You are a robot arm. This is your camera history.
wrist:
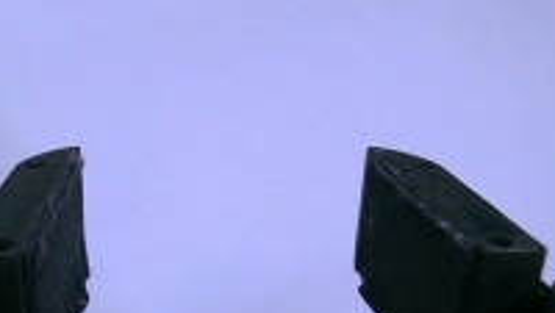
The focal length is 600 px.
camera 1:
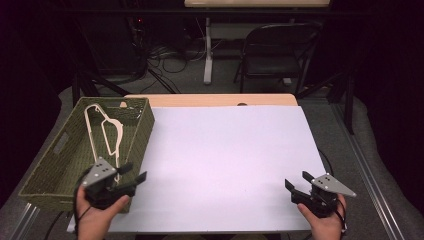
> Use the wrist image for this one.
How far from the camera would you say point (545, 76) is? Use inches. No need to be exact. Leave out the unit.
17
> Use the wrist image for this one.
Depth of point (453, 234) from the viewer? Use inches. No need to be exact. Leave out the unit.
3
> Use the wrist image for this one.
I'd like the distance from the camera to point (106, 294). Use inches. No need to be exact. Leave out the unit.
10
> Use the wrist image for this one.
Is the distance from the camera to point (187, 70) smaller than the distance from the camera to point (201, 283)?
Nope
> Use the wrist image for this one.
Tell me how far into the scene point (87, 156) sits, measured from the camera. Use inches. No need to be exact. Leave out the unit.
12
